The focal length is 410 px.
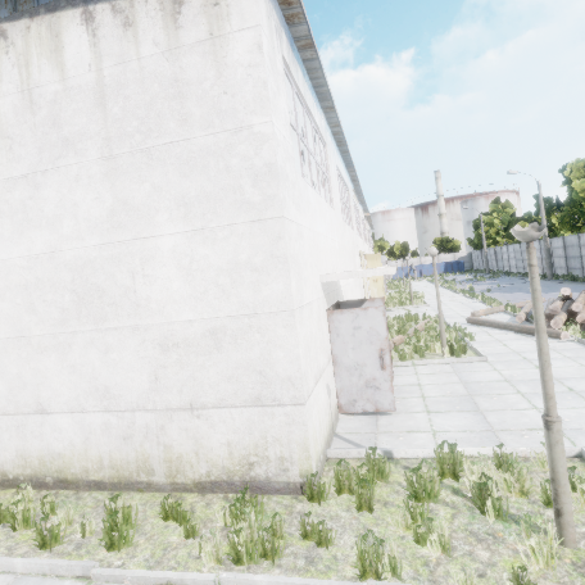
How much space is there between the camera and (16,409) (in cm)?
700

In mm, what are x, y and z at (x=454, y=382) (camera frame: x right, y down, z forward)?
(3988, 2207, 10415)

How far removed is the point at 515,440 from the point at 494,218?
6417 cm

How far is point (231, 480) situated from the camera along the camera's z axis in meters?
6.20

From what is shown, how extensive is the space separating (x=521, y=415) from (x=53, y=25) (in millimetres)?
10688

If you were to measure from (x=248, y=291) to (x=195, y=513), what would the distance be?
3138mm

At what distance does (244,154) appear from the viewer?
19.1 ft

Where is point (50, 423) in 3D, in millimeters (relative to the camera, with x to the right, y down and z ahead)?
(-4056, 2184, 6856)

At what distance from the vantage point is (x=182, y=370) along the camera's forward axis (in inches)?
246

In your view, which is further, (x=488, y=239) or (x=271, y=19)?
(x=488, y=239)

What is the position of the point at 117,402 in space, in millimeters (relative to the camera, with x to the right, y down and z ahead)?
(-2798, 1731, 6541)

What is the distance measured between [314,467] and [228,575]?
2.03 meters

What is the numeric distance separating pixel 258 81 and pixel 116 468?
6.34 metres

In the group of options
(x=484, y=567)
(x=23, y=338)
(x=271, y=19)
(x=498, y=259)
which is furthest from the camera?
(x=498, y=259)

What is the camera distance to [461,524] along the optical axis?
16.4ft

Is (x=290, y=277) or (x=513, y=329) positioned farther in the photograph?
(x=513, y=329)

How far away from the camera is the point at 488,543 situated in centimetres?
464

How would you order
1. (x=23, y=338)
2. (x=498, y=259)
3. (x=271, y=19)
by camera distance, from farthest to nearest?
(x=498, y=259)
(x=23, y=338)
(x=271, y=19)

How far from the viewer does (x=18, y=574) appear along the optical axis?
16.0 feet

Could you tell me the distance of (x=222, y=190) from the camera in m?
5.92

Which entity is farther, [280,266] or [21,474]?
[21,474]

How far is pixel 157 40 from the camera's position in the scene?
599 centimetres

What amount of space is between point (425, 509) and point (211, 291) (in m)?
4.02
